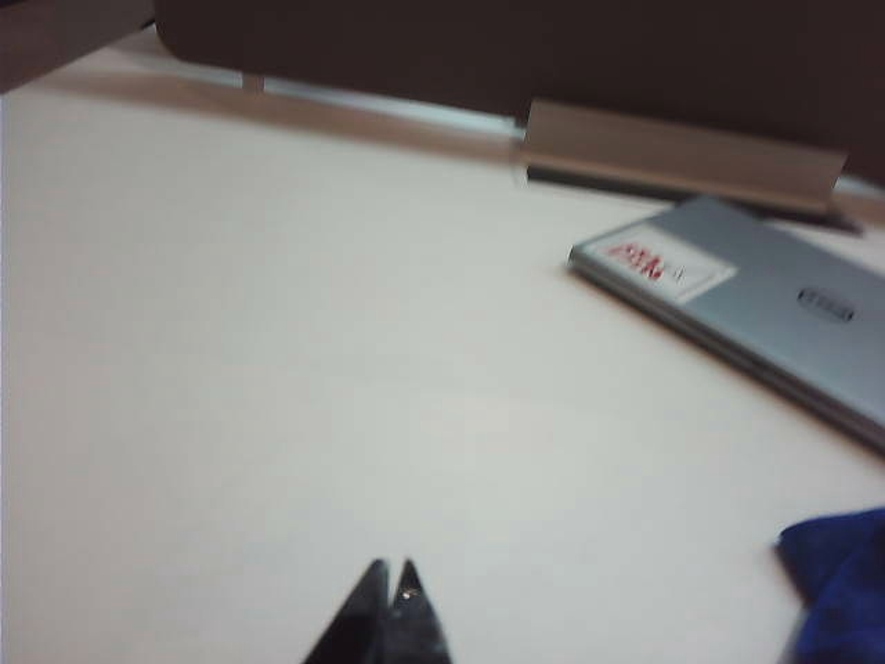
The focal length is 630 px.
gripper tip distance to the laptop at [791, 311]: 0.449 m.
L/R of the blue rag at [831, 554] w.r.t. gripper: Right.
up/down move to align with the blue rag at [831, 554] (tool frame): 0.148 m down.
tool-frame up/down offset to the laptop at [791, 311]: 0.130 m down.
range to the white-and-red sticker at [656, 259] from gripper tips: 0.444 m.
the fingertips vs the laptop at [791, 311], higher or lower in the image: Lower.
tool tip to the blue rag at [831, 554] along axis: 0.140 m.
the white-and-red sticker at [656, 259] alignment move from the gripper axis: 0.164 m to the right, then 0.109 m down.
